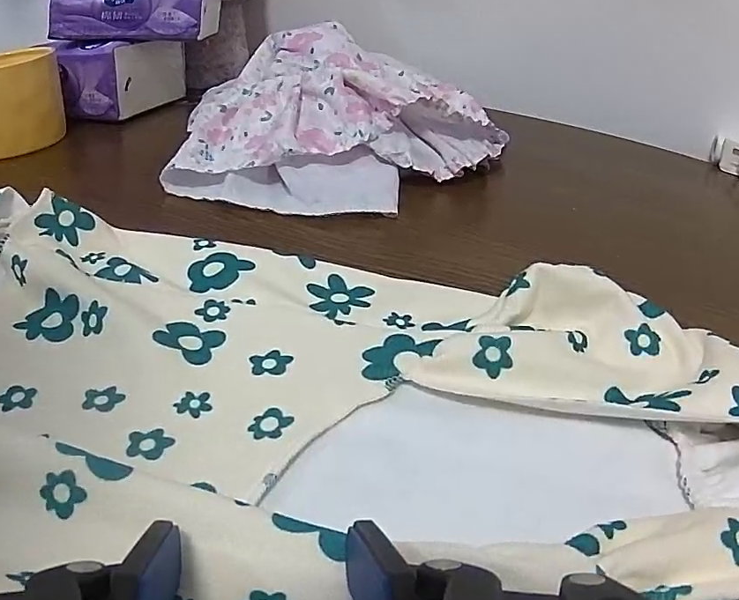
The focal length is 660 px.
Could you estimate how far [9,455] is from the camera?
17.0cm

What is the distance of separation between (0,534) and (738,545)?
199 millimetres

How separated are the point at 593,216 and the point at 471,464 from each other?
0.254 m

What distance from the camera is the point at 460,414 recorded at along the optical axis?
0.220m

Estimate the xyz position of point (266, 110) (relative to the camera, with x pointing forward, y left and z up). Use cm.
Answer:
(41.7, 6.4, 12.5)

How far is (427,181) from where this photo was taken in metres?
0.429

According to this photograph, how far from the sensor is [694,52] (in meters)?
0.552

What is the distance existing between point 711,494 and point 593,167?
354 millimetres

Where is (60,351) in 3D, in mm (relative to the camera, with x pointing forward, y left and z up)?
(235, 119, -18)

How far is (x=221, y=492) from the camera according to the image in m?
0.181

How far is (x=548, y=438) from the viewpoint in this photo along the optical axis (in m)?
0.211

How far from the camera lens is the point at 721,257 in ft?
1.233

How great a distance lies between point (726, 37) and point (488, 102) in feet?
0.854

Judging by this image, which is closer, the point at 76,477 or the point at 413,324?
the point at 76,477

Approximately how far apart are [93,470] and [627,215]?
0.364m

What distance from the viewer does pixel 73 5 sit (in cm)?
48.3

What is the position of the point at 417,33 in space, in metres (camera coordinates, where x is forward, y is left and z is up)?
(0.652, -0.057, 0.280)

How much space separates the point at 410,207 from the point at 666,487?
23.5cm

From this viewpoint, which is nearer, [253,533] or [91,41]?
[253,533]

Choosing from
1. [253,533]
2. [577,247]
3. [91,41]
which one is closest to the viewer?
[253,533]

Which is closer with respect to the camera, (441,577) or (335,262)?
(441,577)

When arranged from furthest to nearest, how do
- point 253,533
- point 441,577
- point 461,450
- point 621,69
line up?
point 621,69
point 461,450
point 253,533
point 441,577

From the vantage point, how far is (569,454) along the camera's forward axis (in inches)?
8.09
